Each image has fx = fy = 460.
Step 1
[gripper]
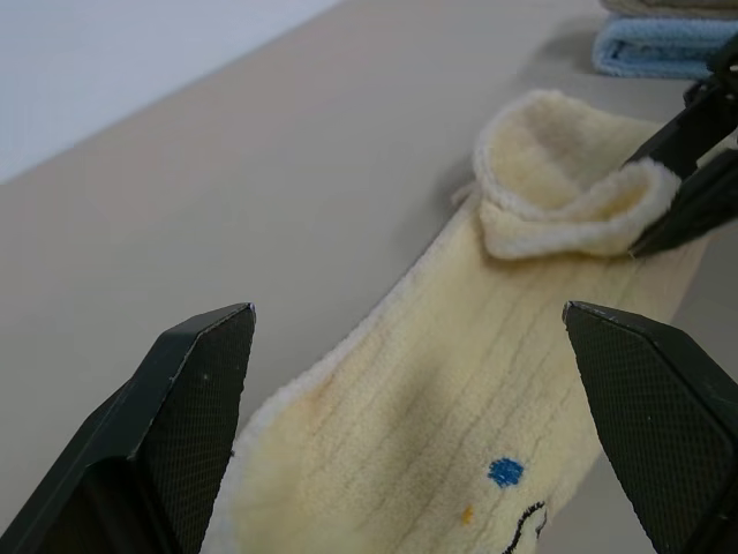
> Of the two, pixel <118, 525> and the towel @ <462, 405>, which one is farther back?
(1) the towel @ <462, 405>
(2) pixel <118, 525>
(1) the towel @ <462, 405>
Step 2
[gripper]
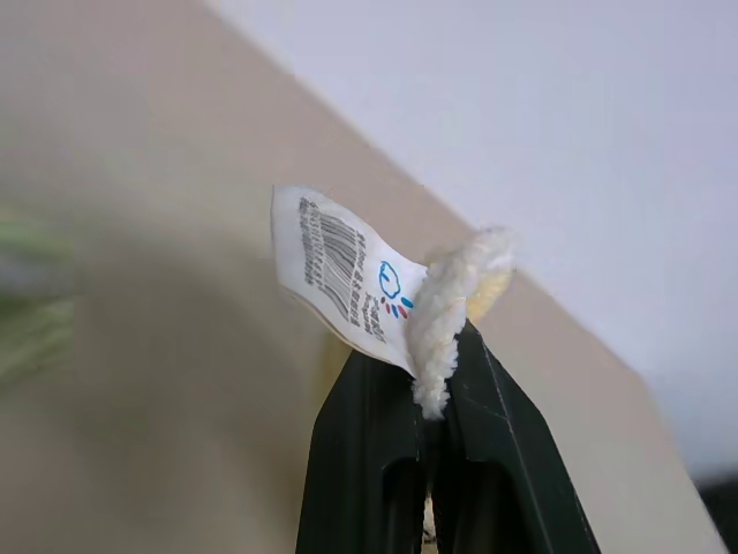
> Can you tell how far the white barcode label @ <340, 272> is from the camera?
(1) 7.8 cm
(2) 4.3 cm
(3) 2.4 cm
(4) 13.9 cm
(1) 7.8 cm
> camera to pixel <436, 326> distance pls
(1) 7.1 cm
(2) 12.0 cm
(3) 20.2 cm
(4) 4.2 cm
(1) 7.1 cm
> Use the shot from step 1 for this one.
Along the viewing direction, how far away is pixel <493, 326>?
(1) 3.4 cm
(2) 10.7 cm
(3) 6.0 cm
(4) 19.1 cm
(4) 19.1 cm
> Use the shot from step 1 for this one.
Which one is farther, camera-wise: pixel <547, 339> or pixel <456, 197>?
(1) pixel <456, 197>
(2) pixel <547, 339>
(1) pixel <456, 197>
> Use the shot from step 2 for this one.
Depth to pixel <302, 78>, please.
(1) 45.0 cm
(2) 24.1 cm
(1) 45.0 cm
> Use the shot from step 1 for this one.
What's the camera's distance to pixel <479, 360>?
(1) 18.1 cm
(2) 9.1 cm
(1) 18.1 cm
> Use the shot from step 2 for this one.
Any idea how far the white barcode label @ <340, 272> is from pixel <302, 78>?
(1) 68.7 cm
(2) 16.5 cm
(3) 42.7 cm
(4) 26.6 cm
(3) 42.7 cm
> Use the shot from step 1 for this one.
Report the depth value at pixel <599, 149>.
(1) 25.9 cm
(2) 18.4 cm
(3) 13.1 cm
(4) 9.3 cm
(1) 25.9 cm
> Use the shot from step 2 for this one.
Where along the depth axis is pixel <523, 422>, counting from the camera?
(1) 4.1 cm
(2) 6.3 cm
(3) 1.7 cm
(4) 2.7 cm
(2) 6.3 cm
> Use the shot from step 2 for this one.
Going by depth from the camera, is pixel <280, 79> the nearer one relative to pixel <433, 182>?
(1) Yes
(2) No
(1) Yes
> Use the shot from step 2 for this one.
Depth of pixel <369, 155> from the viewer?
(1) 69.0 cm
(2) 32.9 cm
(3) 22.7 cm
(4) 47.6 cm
(4) 47.6 cm
